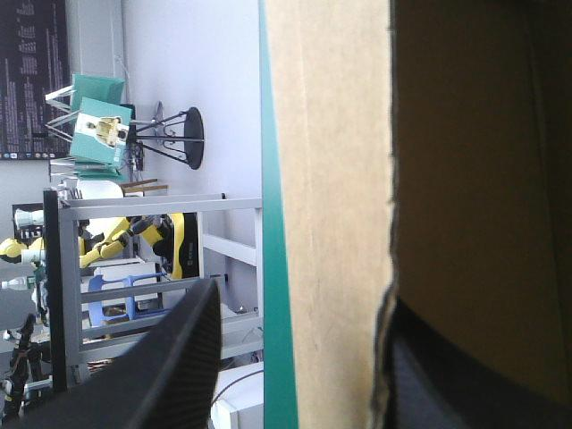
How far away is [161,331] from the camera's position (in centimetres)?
8.8

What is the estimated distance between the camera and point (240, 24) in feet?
9.219

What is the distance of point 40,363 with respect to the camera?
2146 millimetres

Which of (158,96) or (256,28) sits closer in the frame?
(256,28)

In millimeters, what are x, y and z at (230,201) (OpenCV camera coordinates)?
(-265, 46, 2218)

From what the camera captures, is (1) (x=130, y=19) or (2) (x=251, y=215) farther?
(1) (x=130, y=19)

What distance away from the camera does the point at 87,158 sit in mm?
3201

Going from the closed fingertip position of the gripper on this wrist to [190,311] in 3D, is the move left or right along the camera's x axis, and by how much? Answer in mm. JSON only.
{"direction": "left", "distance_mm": 21}

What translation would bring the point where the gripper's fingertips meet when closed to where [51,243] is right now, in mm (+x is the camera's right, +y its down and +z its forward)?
(-853, 157, 1522)

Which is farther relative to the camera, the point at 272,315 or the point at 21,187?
the point at 21,187

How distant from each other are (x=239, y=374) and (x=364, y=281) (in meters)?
1.798

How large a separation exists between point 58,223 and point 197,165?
198.7 cm

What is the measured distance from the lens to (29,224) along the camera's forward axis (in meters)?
2.763

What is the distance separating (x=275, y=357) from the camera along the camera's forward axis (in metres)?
0.597

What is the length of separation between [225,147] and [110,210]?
139.7 cm

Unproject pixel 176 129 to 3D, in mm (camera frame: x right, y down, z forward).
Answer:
(-953, -570, 3971)

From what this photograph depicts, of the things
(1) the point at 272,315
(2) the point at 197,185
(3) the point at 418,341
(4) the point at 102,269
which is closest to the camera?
(3) the point at 418,341

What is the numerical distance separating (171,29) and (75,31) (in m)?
1.716

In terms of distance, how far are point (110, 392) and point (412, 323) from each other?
5.7 cm

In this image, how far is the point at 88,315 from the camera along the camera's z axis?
3.764 m

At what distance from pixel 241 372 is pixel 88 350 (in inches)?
24.45

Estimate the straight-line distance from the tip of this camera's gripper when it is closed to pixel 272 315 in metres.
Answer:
0.502

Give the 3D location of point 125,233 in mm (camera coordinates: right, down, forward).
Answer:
(-1218, 320, 3440)

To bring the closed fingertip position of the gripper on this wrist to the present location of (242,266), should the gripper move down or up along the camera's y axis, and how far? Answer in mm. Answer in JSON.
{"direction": "down", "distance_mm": 455}

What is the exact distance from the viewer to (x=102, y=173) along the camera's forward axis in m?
3.434

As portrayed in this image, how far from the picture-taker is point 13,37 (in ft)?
15.460

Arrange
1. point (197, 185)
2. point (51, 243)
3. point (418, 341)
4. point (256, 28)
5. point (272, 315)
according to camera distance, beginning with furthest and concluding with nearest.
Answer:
point (197, 185) → point (256, 28) → point (51, 243) → point (272, 315) → point (418, 341)
